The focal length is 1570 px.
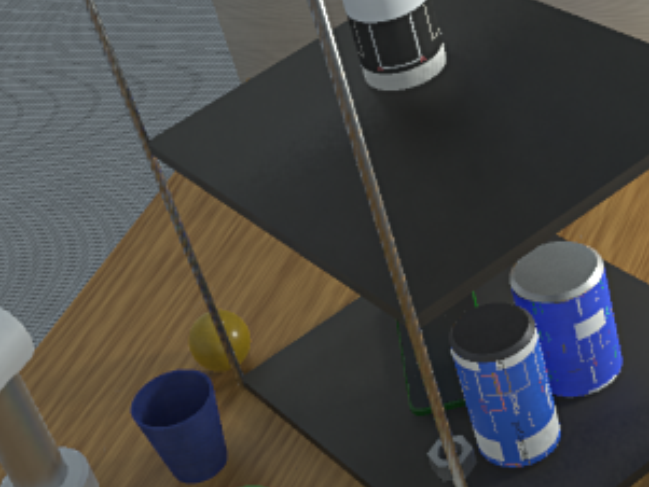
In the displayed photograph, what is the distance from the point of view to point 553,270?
1231 mm

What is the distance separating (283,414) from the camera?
4.432 feet

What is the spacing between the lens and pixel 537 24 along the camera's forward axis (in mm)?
1235

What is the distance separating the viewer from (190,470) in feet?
4.305

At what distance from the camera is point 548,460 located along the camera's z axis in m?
1.224

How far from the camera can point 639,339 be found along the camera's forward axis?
4.285 ft

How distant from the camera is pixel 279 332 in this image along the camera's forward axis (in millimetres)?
1457

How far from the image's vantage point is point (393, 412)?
131.4 centimetres
